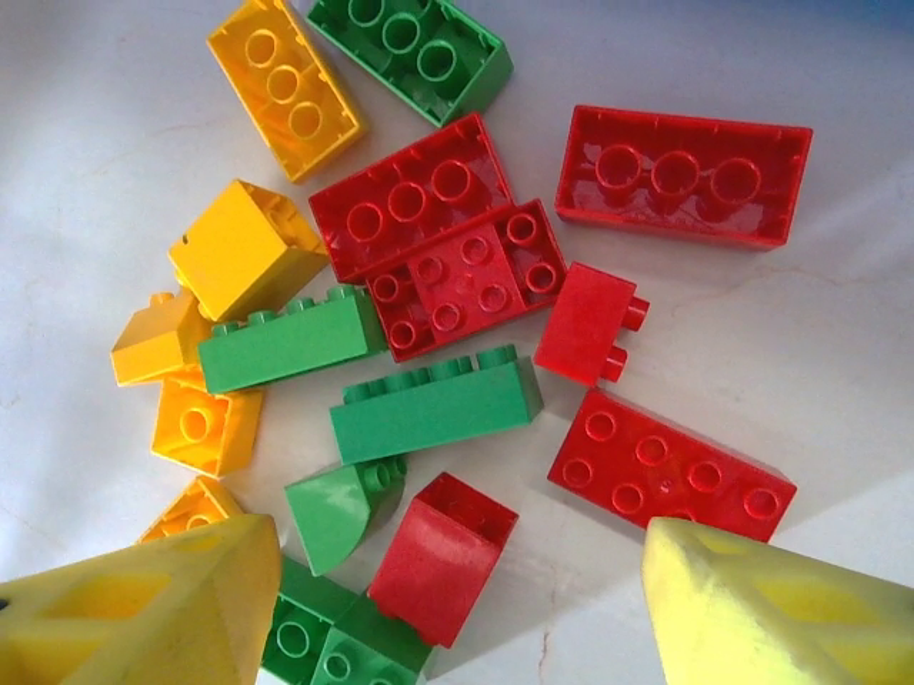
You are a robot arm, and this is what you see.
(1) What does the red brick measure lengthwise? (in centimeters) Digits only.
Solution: 4.8
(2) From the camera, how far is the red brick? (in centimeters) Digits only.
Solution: 17.2
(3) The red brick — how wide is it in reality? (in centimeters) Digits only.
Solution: 3.1
